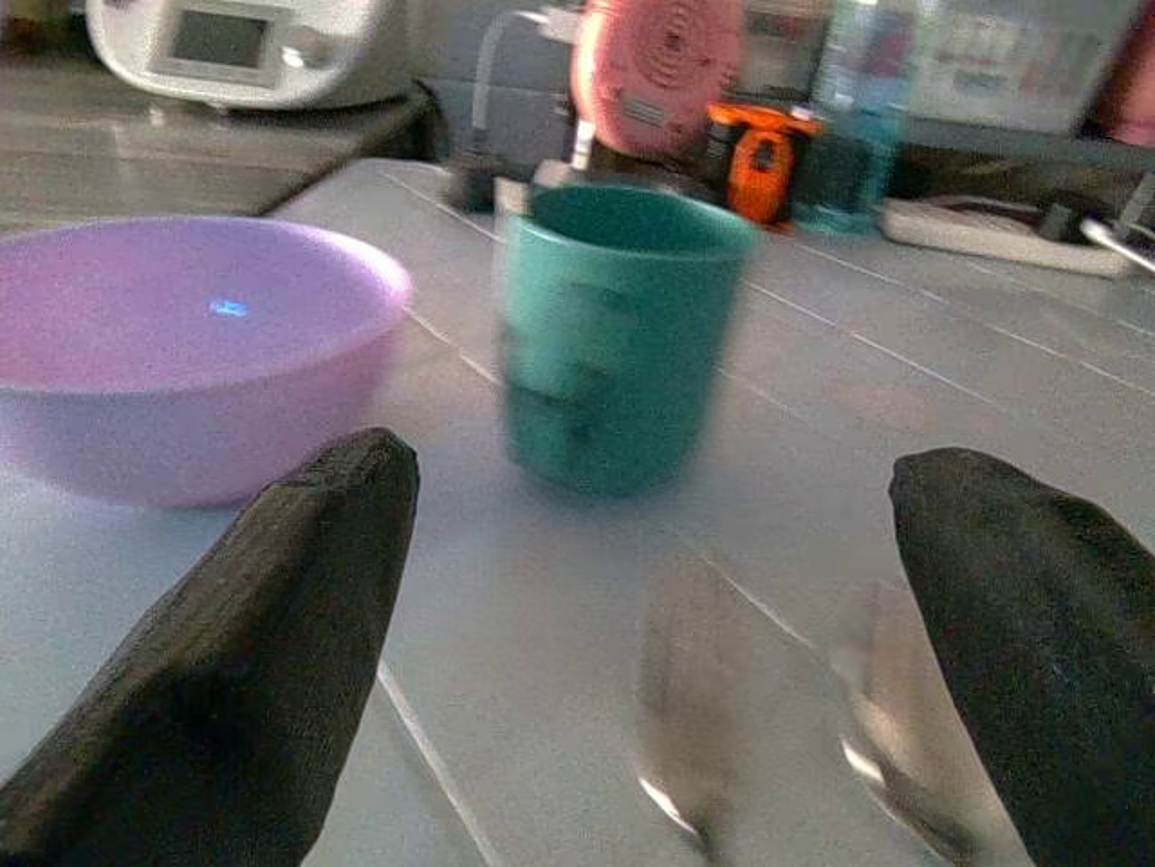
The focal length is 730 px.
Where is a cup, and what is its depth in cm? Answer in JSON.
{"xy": [619, 275], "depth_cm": 18.9}
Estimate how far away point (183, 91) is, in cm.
67.4
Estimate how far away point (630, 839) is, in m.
0.153
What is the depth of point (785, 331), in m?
0.403
